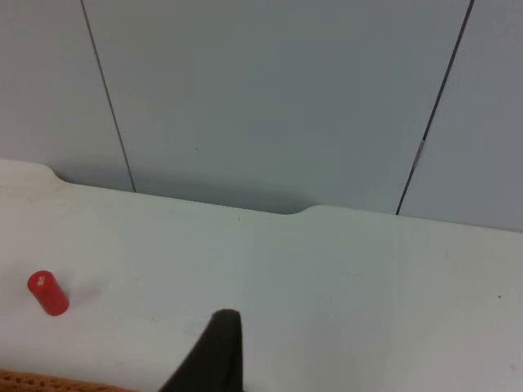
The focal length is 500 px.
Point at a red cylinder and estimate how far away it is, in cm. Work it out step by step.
Position in the image: (42, 283)
Edges: (38, 300), (58, 285)
Span in pixels = √((58 - 38)² + (300 - 285)²) = 25 px
Real span ≈ 2.8 cm
Depth = focal length · real span / span in pixels = 500 · 2.8 / 25 = 56.0 cm
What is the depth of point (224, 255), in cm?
68.9
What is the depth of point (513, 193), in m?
0.664
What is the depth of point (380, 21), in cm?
50.8
